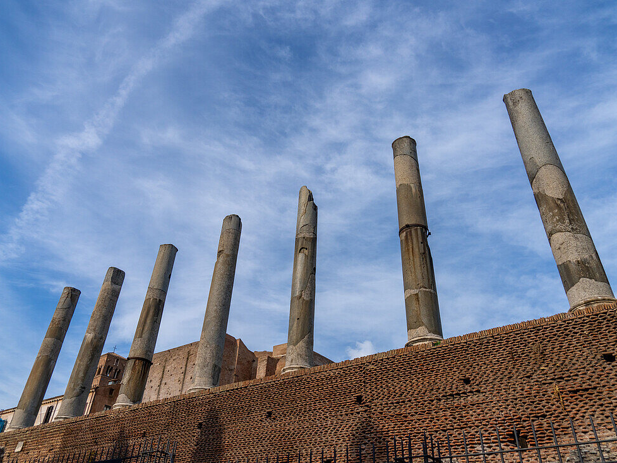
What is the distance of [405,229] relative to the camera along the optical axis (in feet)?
32.3

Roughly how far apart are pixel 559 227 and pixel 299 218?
620 cm

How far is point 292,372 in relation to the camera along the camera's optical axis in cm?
914

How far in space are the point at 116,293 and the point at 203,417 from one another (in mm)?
7619

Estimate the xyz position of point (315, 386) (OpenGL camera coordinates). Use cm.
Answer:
(12, -277, -864)

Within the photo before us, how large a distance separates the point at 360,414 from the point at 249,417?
8.02 ft

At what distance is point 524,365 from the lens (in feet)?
22.1

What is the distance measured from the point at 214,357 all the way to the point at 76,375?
5.15 m

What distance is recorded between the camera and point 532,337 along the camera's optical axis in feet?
22.7

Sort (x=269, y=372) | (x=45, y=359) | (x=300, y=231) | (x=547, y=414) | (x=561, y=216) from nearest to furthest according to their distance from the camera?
(x=547, y=414), (x=561, y=216), (x=300, y=231), (x=45, y=359), (x=269, y=372)

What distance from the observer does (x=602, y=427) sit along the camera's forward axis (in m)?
5.81

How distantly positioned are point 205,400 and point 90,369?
5.96 meters

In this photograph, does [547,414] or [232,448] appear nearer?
[547,414]

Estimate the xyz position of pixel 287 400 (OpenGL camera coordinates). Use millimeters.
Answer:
(-397, -3095, -8837)

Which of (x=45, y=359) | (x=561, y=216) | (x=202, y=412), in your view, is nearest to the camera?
(x=561, y=216)

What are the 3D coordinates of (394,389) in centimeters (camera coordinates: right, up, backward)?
(136, -250, -767)

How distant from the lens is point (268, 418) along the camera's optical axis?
885 cm

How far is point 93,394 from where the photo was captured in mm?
25007

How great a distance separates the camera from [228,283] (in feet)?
42.6

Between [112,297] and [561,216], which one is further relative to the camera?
[112,297]

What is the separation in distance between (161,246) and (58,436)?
5.92 m

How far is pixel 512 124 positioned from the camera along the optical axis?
965cm

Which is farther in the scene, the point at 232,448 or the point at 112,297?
the point at 112,297
